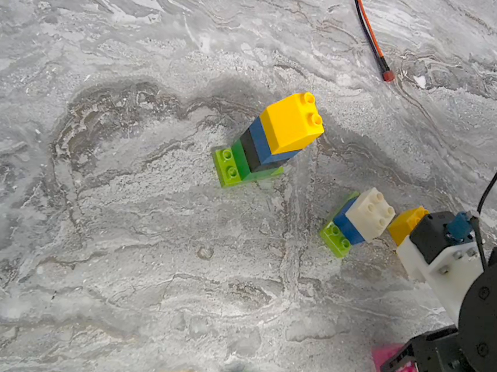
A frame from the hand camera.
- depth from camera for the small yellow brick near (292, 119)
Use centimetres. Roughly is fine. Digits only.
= 29
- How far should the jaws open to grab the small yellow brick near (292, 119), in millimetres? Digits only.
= 42
